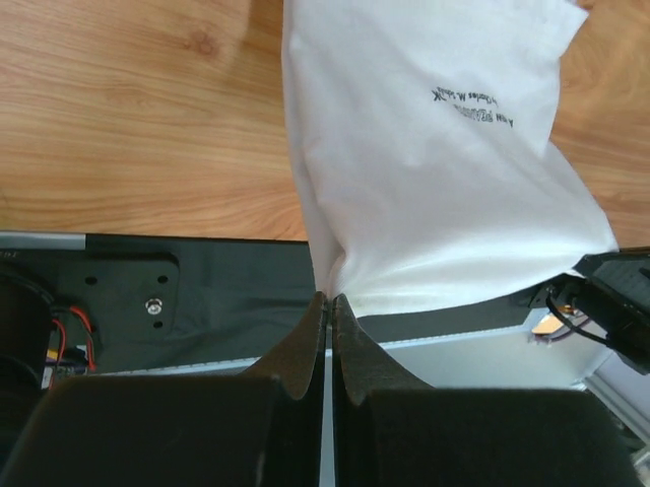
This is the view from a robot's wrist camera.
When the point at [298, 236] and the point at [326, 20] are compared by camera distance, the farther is the point at [298, 236].
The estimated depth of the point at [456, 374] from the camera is 54.0 cm.
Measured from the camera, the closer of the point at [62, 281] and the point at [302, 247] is the point at [62, 281].
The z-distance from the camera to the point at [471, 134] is 20.5 cm.
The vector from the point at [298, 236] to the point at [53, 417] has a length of 26.3 cm.
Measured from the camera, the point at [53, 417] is 3.1 cm away.
